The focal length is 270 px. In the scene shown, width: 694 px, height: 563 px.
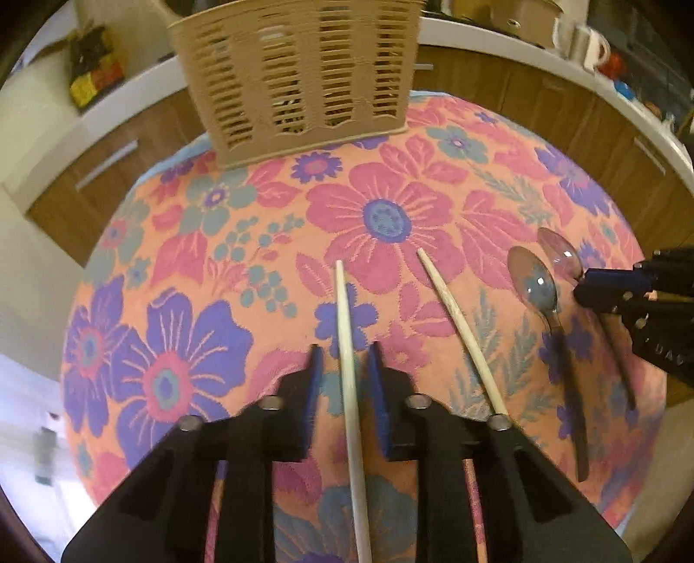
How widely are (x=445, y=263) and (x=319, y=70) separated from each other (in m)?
0.165

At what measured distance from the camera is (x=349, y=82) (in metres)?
0.163

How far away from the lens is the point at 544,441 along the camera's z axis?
99mm

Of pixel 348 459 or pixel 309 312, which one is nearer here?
pixel 348 459

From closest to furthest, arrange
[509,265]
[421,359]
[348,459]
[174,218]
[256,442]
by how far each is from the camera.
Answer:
[256,442] → [348,459] → [421,359] → [509,265] → [174,218]

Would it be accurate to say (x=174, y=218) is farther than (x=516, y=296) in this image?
Yes

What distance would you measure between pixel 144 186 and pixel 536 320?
0.359 m

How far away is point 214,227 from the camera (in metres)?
0.171

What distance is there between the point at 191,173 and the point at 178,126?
168 mm

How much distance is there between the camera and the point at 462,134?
222mm

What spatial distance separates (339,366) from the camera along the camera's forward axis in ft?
0.415

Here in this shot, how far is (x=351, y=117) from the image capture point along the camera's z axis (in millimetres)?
194

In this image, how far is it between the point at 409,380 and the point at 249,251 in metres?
0.122

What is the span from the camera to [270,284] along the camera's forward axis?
0.148m

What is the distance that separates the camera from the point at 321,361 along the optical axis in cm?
12.2

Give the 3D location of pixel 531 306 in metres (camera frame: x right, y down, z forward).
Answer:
(0.115, 0.012, 0.137)

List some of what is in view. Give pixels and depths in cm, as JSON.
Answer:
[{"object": "beige slotted basket", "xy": [295, 78], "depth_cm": 14.8}]

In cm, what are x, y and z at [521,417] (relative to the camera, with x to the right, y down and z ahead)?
(9.4, 7.0, 10.8)
